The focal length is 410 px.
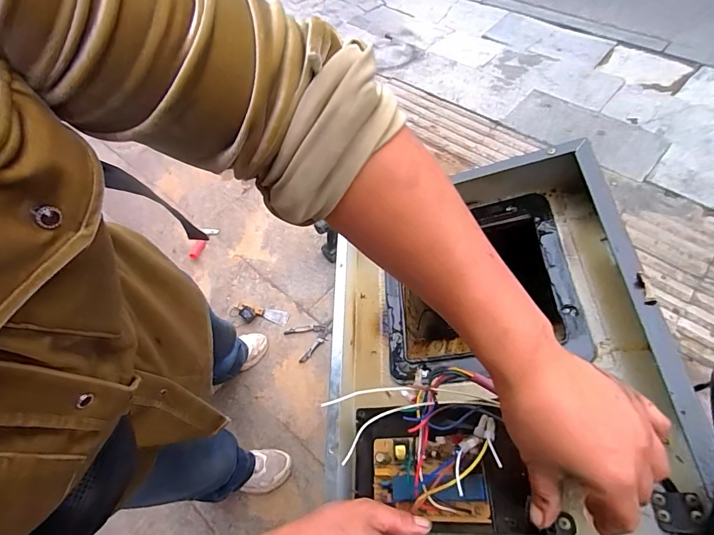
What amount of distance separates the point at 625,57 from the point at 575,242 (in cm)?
218.2

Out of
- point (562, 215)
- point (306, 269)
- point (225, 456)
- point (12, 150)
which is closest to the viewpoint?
point (12, 150)

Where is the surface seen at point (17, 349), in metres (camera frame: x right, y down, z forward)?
(-0.167, 0.041, 0.193)

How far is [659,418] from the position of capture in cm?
27.9

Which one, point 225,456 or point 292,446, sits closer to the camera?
point 225,456

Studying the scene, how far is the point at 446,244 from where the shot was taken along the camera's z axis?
0.245 metres

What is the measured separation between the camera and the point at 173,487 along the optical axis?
65.8 centimetres

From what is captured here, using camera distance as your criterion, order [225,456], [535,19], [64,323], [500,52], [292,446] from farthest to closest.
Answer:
[535,19]
[500,52]
[292,446]
[225,456]
[64,323]

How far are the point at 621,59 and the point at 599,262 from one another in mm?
2162

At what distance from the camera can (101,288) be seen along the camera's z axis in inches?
9.32

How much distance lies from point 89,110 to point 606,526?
37.6 cm

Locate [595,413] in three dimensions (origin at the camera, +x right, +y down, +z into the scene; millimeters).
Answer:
(143, 88, 253)

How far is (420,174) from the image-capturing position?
0.244 meters

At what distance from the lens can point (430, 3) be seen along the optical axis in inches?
95.31

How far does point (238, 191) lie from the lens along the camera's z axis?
1628 millimetres

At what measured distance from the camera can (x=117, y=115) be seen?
181mm

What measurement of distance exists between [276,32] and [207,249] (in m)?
1.407

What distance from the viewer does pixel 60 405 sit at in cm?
22.6

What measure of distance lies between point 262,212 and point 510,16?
1.847 metres

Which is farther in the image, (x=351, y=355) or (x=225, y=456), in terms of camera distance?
(x=225, y=456)

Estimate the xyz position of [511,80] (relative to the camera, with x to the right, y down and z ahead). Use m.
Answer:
(0.729, -0.888, 1.976)

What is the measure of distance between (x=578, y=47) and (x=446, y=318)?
2406mm

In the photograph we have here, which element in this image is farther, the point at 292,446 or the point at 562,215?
the point at 292,446
